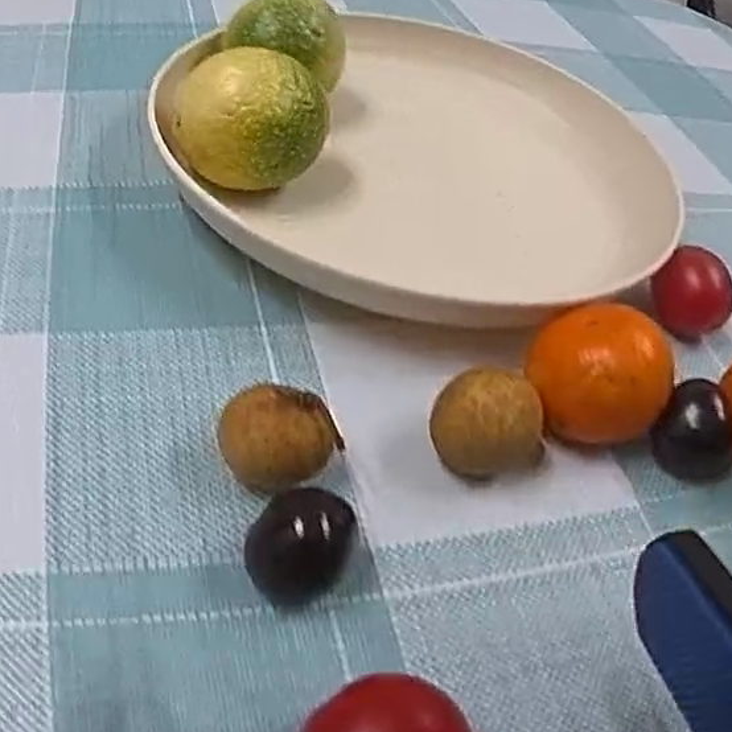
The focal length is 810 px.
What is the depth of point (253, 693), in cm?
14.7
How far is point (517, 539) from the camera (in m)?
0.182
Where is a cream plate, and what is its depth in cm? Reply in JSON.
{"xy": [489, 208], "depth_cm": 28.1}
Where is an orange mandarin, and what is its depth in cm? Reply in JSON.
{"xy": [601, 373], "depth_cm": 19.1}
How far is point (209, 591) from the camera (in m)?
0.164
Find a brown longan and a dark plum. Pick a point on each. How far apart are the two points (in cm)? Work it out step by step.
Brown longan: at (278, 439), depth ≈ 17.1 cm
Dark plum: at (300, 545), depth ≈ 15.5 cm
Offset across the image ≈ 1.9 cm
Depth offset = 17.1 − 15.5 = 1.6 cm
Total distance = √(offset across the image² + depth offset²) = √(1.9² + 1.6²) = 2.5 cm
